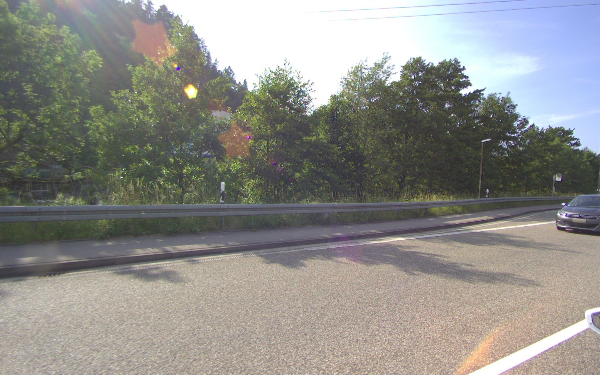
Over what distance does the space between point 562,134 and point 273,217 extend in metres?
62.0

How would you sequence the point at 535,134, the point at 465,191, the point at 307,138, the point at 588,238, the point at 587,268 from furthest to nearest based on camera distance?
the point at 535,134 → the point at 465,191 → the point at 307,138 → the point at 588,238 → the point at 587,268

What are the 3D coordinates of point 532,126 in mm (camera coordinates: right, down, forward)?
(28752, -7587, 38337)

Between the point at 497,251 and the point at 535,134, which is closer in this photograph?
the point at 497,251

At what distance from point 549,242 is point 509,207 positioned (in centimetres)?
1562

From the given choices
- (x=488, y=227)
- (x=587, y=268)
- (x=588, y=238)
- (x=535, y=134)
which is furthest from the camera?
(x=535, y=134)

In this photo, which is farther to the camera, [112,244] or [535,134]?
[535,134]

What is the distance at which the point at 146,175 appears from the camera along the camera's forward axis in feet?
32.8

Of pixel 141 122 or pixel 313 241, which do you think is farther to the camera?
pixel 141 122

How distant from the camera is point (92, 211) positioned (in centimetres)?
686

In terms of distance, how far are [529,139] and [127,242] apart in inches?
1528

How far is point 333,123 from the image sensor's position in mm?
24508

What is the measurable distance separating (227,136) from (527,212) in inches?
756

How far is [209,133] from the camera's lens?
1038 centimetres

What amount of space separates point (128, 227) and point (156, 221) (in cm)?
62

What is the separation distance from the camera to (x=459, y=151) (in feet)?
82.1

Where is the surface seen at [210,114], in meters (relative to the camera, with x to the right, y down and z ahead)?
(-4.14, -3.28, 13.89)

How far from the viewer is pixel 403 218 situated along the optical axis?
41.4 feet

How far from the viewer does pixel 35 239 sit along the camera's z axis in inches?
248

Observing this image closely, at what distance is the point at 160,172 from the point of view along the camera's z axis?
10.8 meters

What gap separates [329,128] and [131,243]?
18749 millimetres

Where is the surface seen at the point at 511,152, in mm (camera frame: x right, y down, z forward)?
(22961, -3959, 33788)

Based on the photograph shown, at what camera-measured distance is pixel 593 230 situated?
467 inches
